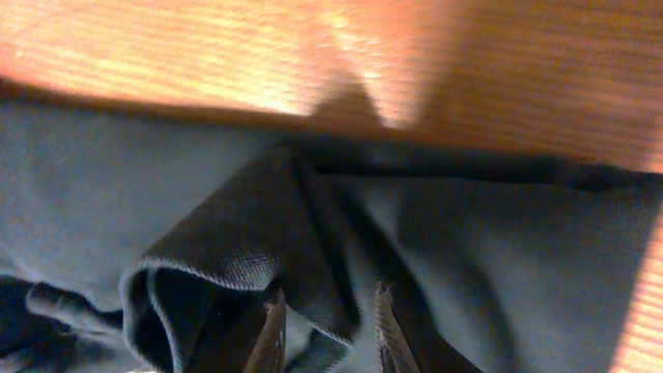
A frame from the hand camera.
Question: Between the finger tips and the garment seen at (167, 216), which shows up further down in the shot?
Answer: the finger tips

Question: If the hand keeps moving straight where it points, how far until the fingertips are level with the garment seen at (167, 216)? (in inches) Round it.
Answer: 2 inches

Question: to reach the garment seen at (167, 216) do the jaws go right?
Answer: no

